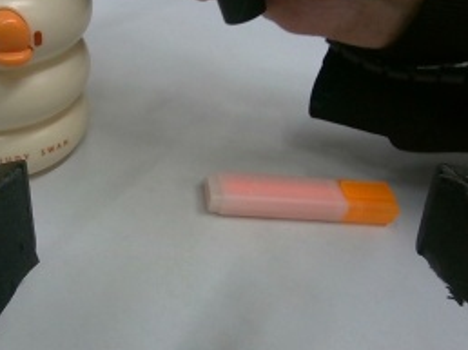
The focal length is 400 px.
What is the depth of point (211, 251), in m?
0.202
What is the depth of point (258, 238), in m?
0.214
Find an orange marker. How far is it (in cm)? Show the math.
Position in the image: (267, 196)
Opposite edges: (205, 193), (395, 204)
Span in pixels = √((395 - 205)² + (204 - 193)²) = 190 px
True span ≈ 11.4 cm
Distance from the camera = focal length · true span / span in pixels = 400 · 11.4 / 190 = 24.0 cm
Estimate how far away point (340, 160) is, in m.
0.283
